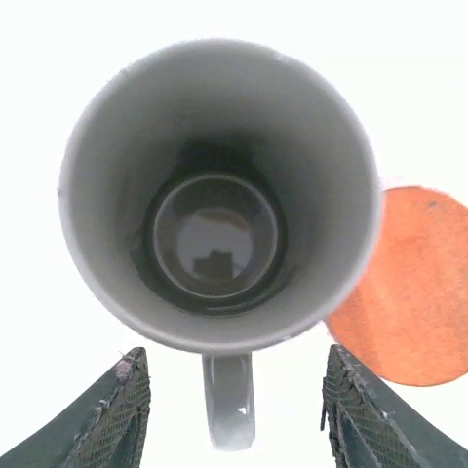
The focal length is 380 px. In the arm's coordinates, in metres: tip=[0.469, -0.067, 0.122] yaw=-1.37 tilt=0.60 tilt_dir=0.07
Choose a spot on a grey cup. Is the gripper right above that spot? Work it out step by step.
Grey cup: pixel (218, 244)
Where the gripper would land: (237, 367)
Offset right in the picture ≈ 0.000 m
Offset up in the picture ≈ 0.042 m
Picture right, in the arm's axes = (cos(yaw), sin(yaw)) = (cos(-1.37), sin(-1.37)) = (0.199, -0.980)
Picture up, in the arm's axes = (-sin(yaw), cos(yaw)) = (0.980, 0.199)
Move = offset right · picture right + offset up · picture up = 0.000 · (0.199, -0.980) + 0.042 · (0.980, 0.199) = (0.041, 0.008) m
Goal = tip + move = (0.469, -0.067) + (0.041, 0.008) = (0.510, -0.059) m
Length of the move = √(0.041² + 0.008²) = 0.042 m
Lined up (within 0.02 m)? 0.042 ≥ 0.02, so no
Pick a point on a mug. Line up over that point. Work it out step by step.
Mug: pixel (218, 194)
Where the gripper would land: (237, 367)
Offset right in the picture ≈ 0.001 m
Offset up in the picture ≈ 0.068 m
Picture right, in the arm's axes = (cos(yaw), sin(yaw)) = (cos(-1.37), sin(-1.37)) = (0.199, -0.980)
Picture up, in the arm's axes = (-sin(yaw), cos(yaw)) = (0.980, 0.199)
Move = offset right · picture right + offset up · picture up = 0.001 · (0.199, -0.980) + 0.068 · (0.980, 0.199) = (0.067, 0.013) m
Goal = tip + move = (0.469, -0.067) + (0.067, 0.013) = (0.536, -0.054) m
Length of the move = √(0.067² + 0.013²) = 0.068 m
Lined up already (within 0.02 m)? 0.068 ≥ 0.02, so no
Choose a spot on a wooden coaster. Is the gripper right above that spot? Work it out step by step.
Wooden coaster: pixel (428, 292)
Where the gripper would land: (237, 367)
Offset right in the picture ≈ 0.116 m
Offset up in the picture ≈ 0.014 m
Picture right, in the arm's axes = (cos(yaw), sin(yaw)) = (cos(-1.37), sin(-1.37)) = (0.199, -0.980)
Picture up, in the arm's axes = (-sin(yaw), cos(yaw)) = (0.980, 0.199)
Move = offset right · picture right + offset up · picture up = 0.116 · (0.199, -0.980) + 0.014 · (0.980, 0.199) = (0.037, -0.111) m
Goal = tip + move = (0.469, -0.067) + (0.037, -0.111) = (0.506, -0.178) m
Length of the move = √(0.037² + (-0.111)²) = 0.117 m
Lined up (within 0.02 m)? 0.117 ≥ 0.02, so no
